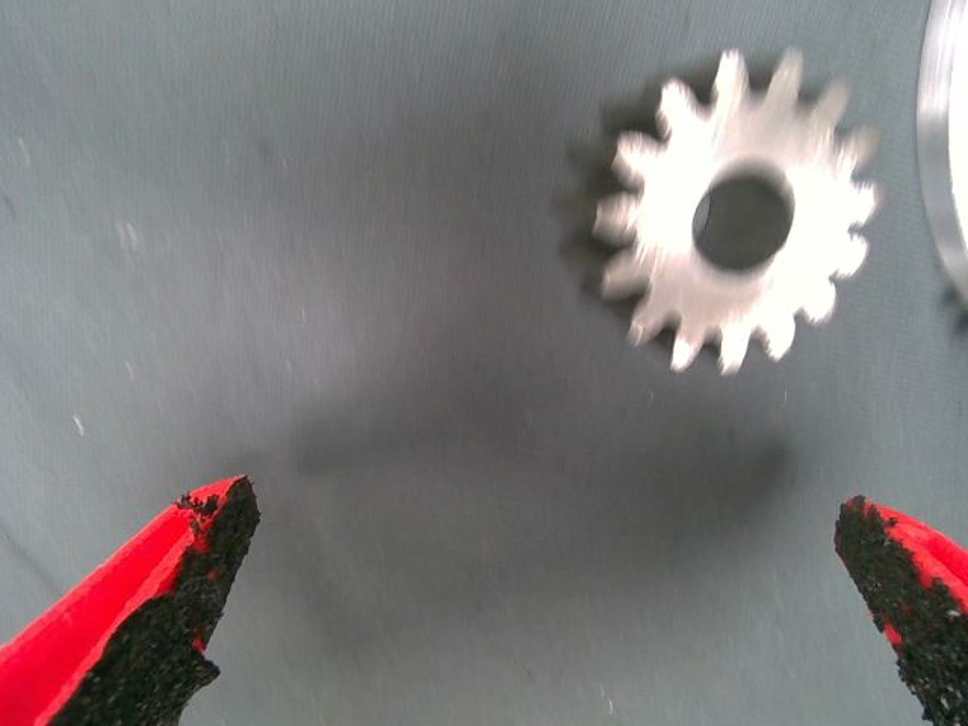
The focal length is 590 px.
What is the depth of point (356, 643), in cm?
13.1
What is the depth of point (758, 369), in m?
0.123
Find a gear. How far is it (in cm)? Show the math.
Position in the image: (781, 139)
Edge pixels: (732, 52), (740, 366)
Size in the image = √((740 − 732)² + (366 − 52)²) = 314 px
Real size ≈ 5.5 cm
Distance = focal length × real size ÷ size in the image = 590 × 5.5 ÷ 314 = 10.3 cm
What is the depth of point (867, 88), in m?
0.105
